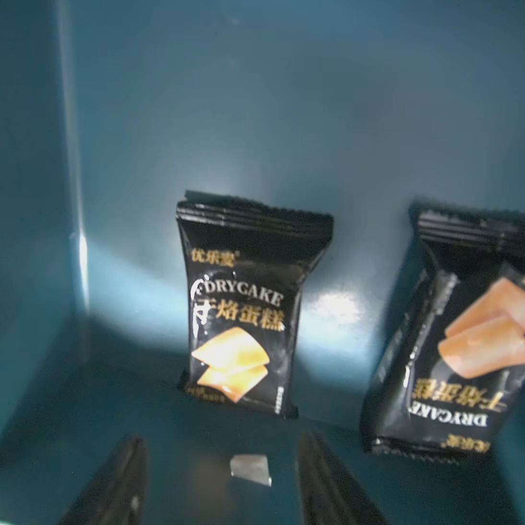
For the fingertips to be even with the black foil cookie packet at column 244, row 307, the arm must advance 3.6cm.
